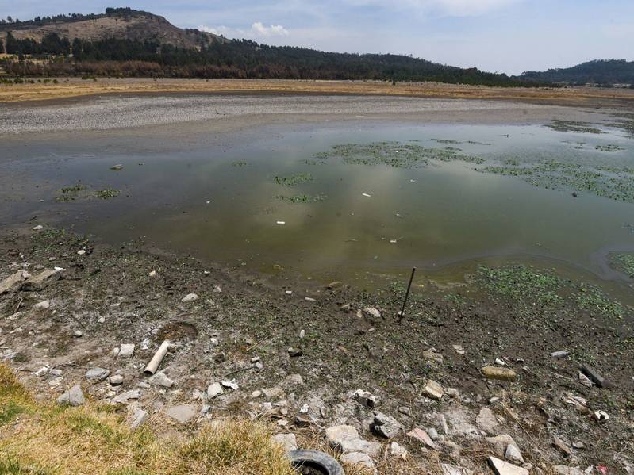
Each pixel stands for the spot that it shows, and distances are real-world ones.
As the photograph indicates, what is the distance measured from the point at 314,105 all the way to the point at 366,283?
37365 millimetres

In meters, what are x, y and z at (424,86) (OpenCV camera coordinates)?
(21.47, -30.31, 73.74)

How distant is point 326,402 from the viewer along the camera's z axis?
16.5 ft

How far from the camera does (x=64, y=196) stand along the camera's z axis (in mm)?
12751

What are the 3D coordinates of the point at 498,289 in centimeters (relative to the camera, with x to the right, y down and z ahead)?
(412, 117, 837)

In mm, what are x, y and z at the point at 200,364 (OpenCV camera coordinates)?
(-1789, 1942, 5545)

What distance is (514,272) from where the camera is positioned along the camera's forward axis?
358 inches

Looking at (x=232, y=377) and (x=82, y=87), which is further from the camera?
(x=82, y=87)

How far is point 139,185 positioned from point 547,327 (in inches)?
555

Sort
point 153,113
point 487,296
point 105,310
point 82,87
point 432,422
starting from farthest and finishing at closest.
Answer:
1. point 82,87
2. point 153,113
3. point 487,296
4. point 105,310
5. point 432,422

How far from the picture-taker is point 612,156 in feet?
76.2

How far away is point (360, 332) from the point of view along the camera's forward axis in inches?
260

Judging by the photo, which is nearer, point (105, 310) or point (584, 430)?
point (584, 430)

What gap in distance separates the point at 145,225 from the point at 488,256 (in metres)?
9.83

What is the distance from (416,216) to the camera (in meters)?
12.5

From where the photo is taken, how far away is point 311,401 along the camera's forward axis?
16.4ft

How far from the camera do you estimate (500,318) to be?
731 centimetres

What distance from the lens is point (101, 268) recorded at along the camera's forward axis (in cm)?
818

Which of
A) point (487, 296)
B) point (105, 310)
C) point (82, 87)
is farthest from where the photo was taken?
point (82, 87)

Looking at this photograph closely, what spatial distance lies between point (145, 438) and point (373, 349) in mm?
3588

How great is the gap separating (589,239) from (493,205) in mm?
3295

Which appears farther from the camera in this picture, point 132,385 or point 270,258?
point 270,258

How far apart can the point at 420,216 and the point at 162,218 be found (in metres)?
8.49
